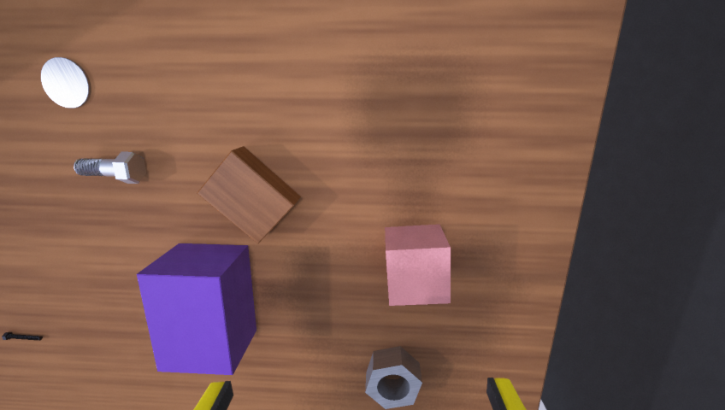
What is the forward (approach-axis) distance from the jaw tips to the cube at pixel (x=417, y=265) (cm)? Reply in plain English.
The approach-axis offset between the TCP and the cube at pixel (x=417, y=265) is 5.9cm.

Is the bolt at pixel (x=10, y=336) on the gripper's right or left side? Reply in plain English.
To center on the bolt at pixel (x=10, y=336), the arm must translate left.

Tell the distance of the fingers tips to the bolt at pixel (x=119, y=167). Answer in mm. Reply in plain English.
From the fingertips, the distance to the bolt at pixel (x=119, y=167) comes to 164mm.

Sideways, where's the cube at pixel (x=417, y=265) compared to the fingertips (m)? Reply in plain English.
Lining my fingers up with the cube at pixel (x=417, y=265) takes a sideways move of 0.028m to the right.

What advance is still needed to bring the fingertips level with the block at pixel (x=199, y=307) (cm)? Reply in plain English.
Along the gripper's pointing direction, the block at pixel (x=199, y=307) lies ahead of the fingertips by 5.3cm.

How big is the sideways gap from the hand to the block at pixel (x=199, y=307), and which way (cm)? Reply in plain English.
The left-right offset of the block at pixel (x=199, y=307) with respect to the end effector is 8.5cm to the left.

